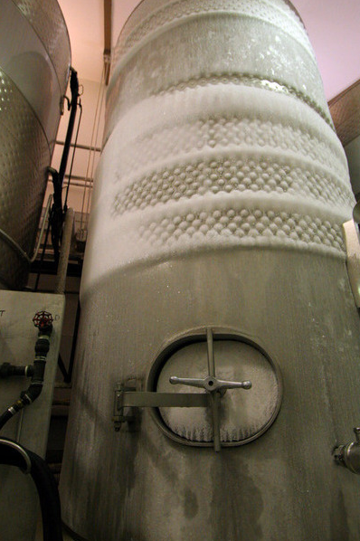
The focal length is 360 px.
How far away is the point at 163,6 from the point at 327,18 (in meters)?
2.59

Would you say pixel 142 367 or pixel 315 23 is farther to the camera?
pixel 315 23

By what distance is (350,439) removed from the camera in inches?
43.8

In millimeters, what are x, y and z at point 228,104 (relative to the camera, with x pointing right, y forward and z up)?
(214, 1622, 726)

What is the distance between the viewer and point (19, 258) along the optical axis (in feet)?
7.02

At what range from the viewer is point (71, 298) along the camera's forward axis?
331 centimetres

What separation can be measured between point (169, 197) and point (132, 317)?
502 millimetres

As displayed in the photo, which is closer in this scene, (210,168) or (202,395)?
(202,395)

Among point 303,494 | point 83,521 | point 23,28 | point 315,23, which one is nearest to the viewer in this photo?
point 303,494

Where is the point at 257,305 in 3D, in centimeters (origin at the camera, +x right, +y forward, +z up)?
(27, 124, -12)

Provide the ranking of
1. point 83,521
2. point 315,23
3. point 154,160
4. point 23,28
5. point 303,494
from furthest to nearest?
point 315,23, point 23,28, point 154,160, point 83,521, point 303,494

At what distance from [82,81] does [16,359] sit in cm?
422

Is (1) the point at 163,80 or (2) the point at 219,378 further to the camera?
(1) the point at 163,80

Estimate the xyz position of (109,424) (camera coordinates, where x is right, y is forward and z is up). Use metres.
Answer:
(-0.25, 1.29, -0.56)

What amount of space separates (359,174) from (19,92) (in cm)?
238

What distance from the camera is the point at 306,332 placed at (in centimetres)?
122

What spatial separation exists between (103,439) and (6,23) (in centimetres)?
224

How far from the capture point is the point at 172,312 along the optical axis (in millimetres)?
1297

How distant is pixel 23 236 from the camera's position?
2.22 meters

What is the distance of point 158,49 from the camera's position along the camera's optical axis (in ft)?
6.54

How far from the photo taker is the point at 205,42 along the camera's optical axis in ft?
6.06

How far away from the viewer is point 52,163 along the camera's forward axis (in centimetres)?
416

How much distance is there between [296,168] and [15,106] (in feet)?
5.23
